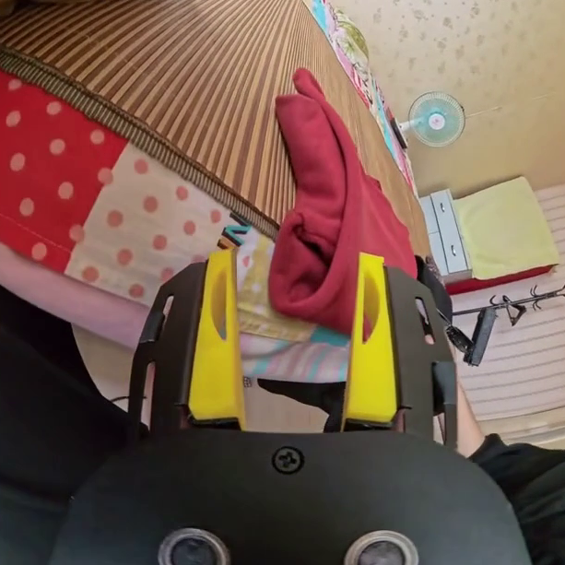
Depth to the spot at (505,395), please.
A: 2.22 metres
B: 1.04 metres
A

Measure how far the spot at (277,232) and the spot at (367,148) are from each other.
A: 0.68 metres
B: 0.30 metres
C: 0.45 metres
A

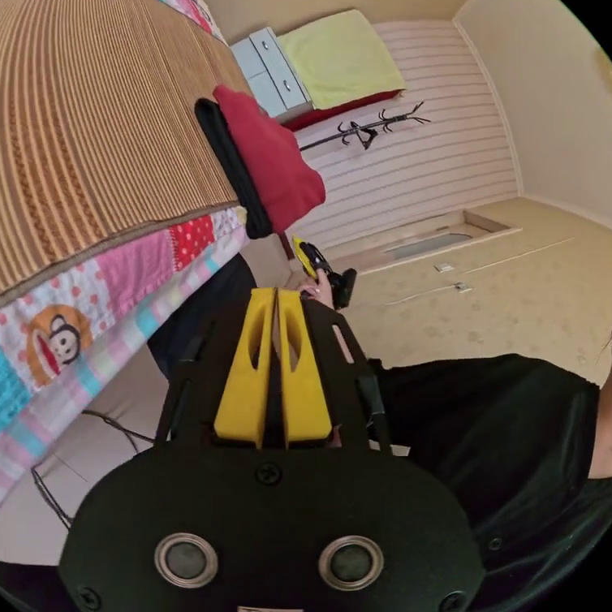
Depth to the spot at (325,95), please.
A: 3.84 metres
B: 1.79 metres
B

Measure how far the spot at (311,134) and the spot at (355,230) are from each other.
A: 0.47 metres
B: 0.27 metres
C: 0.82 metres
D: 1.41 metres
D

